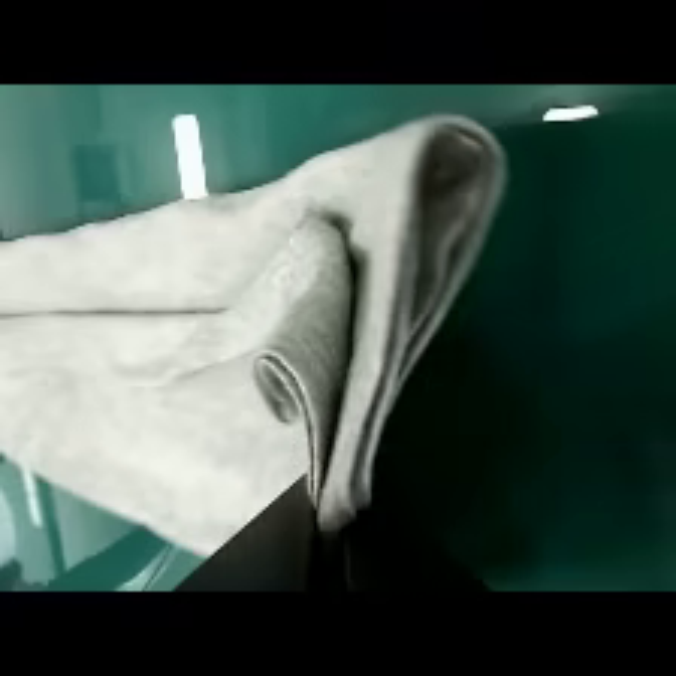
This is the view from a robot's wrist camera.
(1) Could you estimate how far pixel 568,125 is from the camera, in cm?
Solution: 16.2 centimetres
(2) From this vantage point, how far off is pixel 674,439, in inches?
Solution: 6.7 inches
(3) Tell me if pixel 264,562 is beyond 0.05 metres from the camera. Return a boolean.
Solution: true
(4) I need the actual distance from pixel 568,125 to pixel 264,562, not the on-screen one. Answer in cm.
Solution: 12.2 centimetres
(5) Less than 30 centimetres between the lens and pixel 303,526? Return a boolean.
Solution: true
